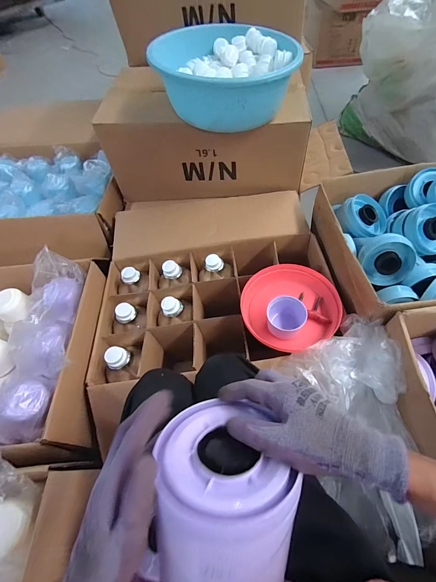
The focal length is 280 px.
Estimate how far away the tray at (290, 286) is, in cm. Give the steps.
Edge pixels: (240, 309), (343, 309)
Actual span: about 24.9 cm
Span in the image = 343 - 240 = 103 px
Depth = focal length * actual span / span in the image = 280 * 24.9 / 103 = 67.7 cm
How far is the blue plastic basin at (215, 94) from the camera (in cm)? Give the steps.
Edge pixels: (146, 59), (303, 59)
Actual span: about 41.0 cm
Span in the image = 303 - 146 = 157 px
Depth = focal length * actual span / span in the image = 280 * 41.0 / 157 = 73.1 cm
